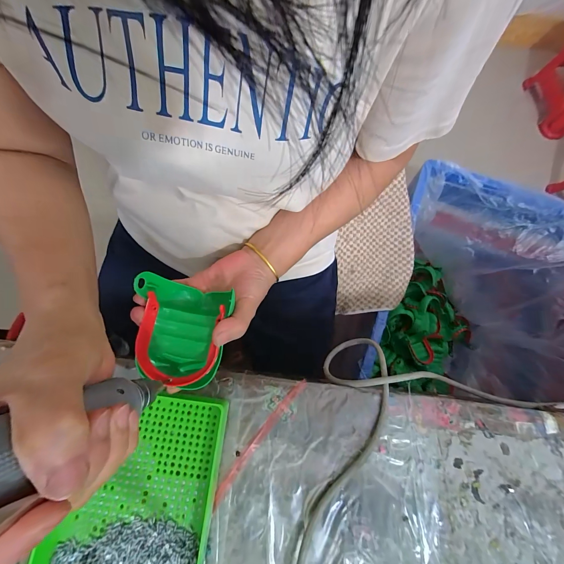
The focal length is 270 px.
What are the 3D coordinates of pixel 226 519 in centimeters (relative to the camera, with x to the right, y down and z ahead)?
(-5.6, 23.9, 26.7)

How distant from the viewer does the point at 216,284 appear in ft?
0.979

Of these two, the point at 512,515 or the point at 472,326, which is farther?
the point at 472,326

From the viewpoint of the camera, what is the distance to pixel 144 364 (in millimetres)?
238

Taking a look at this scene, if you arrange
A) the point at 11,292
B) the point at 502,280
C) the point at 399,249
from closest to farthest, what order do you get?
the point at 399,249, the point at 502,280, the point at 11,292

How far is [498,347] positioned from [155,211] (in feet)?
2.958

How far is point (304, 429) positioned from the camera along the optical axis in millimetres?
288

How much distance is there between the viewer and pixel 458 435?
28.6 centimetres

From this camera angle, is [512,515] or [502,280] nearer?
[512,515]

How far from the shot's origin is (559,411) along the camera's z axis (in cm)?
29.3

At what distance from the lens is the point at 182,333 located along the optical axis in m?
0.262

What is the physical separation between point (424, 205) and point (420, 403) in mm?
554

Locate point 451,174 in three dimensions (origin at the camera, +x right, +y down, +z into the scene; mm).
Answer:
(433, -275, 677)

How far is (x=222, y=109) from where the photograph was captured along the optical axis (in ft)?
0.624

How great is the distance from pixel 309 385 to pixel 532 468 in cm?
24.3

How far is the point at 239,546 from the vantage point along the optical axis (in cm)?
26.2

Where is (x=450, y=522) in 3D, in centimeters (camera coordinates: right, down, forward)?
(16.9, 24.1, 26.5)

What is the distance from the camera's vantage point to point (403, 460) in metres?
0.279

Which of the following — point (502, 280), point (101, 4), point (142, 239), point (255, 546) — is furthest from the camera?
point (502, 280)

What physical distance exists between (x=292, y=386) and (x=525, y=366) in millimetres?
686

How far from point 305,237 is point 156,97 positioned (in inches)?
7.68

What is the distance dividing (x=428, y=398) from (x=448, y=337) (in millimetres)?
642

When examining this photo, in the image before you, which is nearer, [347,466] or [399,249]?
[347,466]
